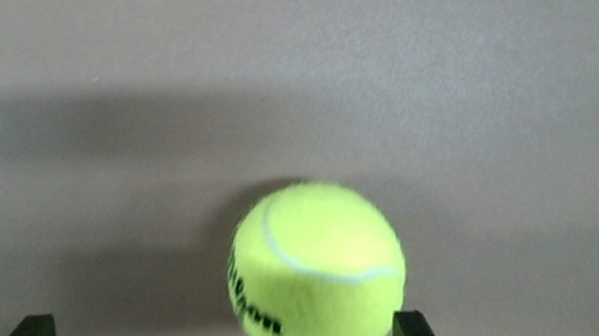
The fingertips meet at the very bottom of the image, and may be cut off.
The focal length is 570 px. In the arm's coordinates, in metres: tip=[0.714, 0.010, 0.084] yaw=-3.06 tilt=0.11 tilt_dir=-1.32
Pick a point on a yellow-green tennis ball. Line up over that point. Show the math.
Yellow-green tennis ball: at (316, 270)
Spot straight below the gripper: (234, 281)
Error right in the image ≈ 0.029 m
Error up in the image ≈ 0.007 m
Image right, in the arm's axes = (cos(yaw), sin(yaw)) = (cos(-3.06), sin(-3.06)) = (-0.997, -0.082)
Image up, in the arm's axes = (-sin(yaw), cos(yaw)) = (0.082, -0.997)
Move = error right · image right + error up · image up = 0.029 · (-0.997, -0.082) + 0.007 · (0.082, -0.997) = (-0.028, -0.009) m
Goal = tip + move = (0.714, 0.010) + (-0.028, -0.009) = (0.686, 0.001) m
Length of the move = √((-0.028)² + (-0.009)²) = 0.029 m
Already lined up (within 0.02 m)? 0.029 ≥ 0.02, so no
